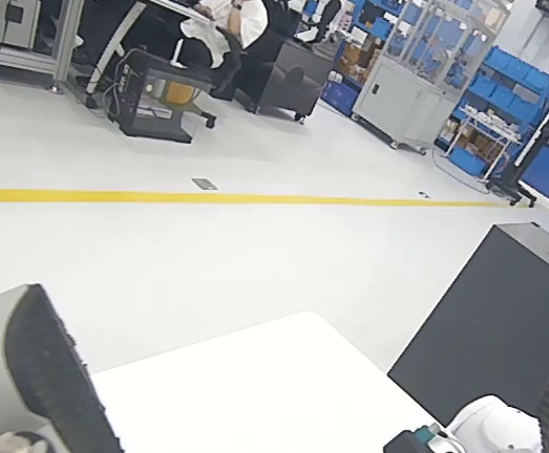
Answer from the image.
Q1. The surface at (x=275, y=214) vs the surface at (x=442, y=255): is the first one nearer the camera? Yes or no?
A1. Yes

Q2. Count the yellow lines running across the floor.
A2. One yellow line.

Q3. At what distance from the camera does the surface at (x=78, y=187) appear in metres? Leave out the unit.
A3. 2.34

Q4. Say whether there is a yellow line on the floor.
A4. Yes, a yellow line runs across the floor.

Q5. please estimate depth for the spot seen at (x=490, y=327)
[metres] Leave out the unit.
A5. 1.22

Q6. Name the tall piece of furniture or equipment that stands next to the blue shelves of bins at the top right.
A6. A grey cabinet with a clear-paneled upper frame.

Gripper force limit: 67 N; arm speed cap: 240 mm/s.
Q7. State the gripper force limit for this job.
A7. The gripper force limit is 67 N.

